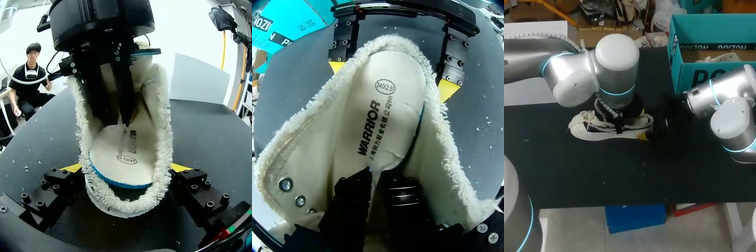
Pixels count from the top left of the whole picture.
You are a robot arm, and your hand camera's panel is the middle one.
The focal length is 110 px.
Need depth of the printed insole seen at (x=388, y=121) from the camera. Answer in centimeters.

About 8.6 centimeters.

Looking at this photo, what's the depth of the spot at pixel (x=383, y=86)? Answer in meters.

Approximately 0.081 meters.

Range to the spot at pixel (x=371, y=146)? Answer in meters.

Looks like 0.091 meters.

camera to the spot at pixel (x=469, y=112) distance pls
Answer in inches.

It's roughly 3.8 inches from the lens.

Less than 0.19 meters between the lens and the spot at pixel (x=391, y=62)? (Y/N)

Y.

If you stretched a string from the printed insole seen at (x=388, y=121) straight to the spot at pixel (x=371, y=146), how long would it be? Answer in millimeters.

25 millimeters or so.

